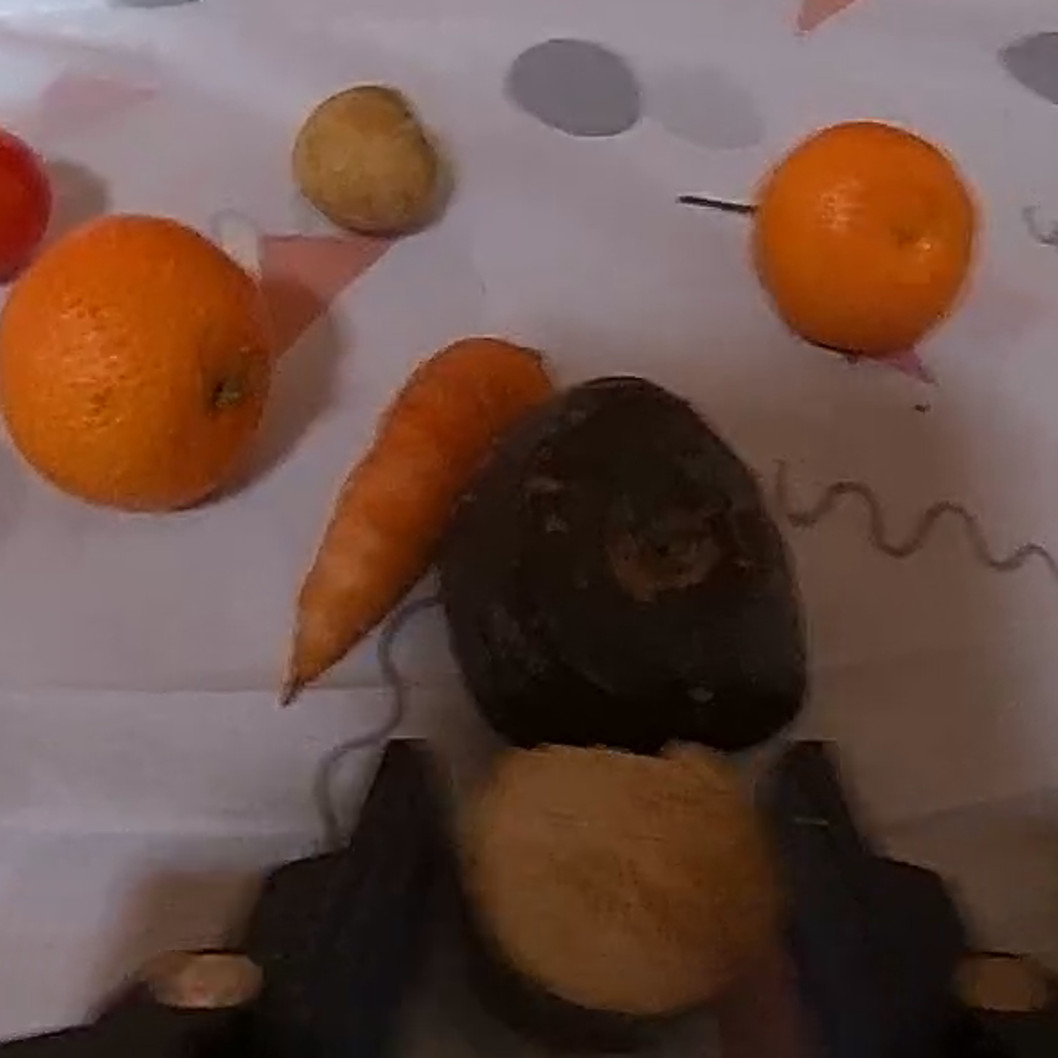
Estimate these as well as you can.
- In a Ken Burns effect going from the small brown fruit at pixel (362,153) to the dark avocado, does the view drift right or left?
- right
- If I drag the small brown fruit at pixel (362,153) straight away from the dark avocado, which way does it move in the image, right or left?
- left
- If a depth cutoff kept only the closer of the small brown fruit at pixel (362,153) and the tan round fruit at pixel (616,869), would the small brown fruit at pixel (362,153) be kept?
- no
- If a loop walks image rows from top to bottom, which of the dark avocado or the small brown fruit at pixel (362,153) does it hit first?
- the small brown fruit
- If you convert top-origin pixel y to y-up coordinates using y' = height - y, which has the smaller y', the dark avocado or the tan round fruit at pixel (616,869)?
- the tan round fruit
